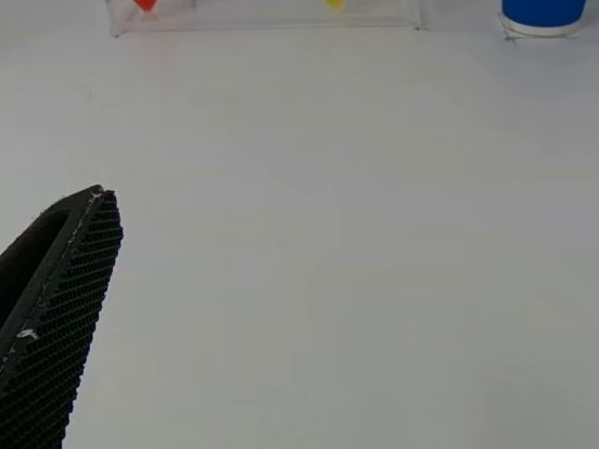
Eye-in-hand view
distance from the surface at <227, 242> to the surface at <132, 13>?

about 285 mm

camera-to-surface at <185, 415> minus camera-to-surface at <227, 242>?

about -79 mm

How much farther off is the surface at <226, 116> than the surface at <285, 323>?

about 141 mm

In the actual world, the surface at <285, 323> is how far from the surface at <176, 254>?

about 71 mm

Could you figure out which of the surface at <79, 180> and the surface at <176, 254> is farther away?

the surface at <79, 180>

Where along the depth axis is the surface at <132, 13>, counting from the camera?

about 551 mm

